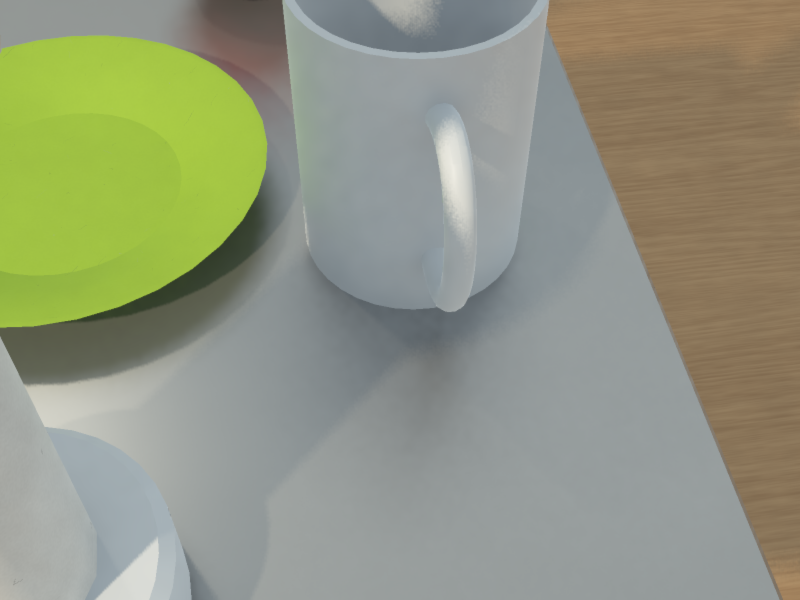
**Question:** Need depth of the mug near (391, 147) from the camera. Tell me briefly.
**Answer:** The camera depth at the mug near (391, 147) is 31.4 cm.

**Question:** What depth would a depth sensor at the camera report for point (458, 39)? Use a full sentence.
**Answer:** As far as I can tell, point (458, 39) is 37.5 cm from the camera.

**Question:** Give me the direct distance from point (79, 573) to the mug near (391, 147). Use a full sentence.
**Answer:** The real-world distance between point (79, 573) and the mug near (391, 147) is approximately 15.3 cm.

